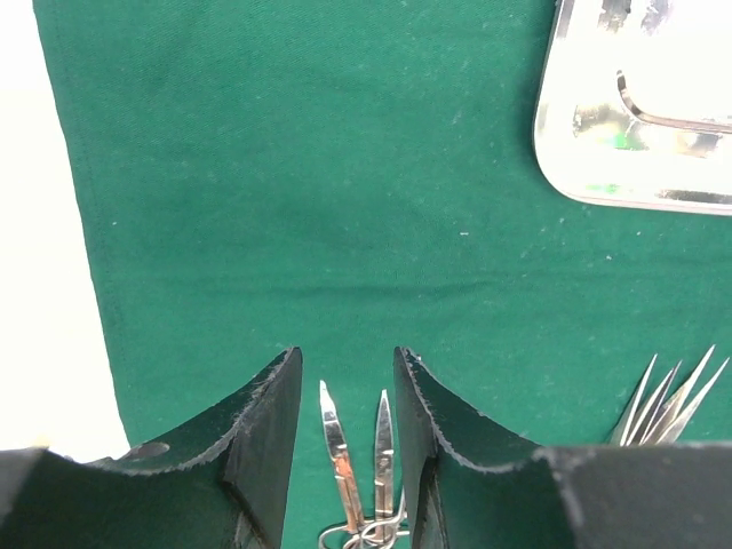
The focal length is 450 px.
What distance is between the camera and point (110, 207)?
0.190 metres

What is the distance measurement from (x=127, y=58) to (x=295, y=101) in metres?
0.065

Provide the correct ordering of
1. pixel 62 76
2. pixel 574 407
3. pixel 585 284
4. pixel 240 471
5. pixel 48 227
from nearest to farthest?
pixel 240 471, pixel 62 76, pixel 48 227, pixel 585 284, pixel 574 407

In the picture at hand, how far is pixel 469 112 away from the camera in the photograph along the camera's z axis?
0.188m

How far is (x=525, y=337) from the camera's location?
0.774 ft

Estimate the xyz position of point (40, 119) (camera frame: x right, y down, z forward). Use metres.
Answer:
(-0.132, -0.063, 0.175)

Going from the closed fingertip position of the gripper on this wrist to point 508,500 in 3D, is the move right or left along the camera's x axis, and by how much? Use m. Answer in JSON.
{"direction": "right", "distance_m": 0.021}

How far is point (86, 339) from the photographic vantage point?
214 millimetres

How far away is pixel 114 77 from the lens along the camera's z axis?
0.171 m

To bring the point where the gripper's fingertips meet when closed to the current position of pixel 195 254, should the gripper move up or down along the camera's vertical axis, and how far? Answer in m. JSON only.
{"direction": "up", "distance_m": 0.035}

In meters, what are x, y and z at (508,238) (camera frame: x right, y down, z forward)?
(0.064, -0.019, 0.213)

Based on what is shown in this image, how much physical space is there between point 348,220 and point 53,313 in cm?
14.6

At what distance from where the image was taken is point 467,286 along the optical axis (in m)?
0.221

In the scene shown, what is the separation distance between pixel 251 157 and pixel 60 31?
0.263 feet

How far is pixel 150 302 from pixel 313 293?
0.077 metres

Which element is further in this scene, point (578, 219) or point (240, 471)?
point (578, 219)

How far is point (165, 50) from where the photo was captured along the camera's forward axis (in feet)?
0.555

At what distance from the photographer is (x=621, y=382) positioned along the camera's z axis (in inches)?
10.01

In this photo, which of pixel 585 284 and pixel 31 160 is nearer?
pixel 31 160

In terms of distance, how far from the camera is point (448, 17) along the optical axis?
0.570 ft

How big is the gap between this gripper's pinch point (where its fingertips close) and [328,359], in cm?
8.5

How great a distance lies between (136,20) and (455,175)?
0.457 feet

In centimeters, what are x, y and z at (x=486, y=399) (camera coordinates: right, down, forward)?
(6.4, 6.8, 25.0)

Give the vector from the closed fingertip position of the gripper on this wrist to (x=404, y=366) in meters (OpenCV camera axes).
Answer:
(0.017, -0.001, -0.027)

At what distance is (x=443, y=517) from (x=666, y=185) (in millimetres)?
211

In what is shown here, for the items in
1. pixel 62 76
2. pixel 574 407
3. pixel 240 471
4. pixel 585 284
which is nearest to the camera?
pixel 240 471
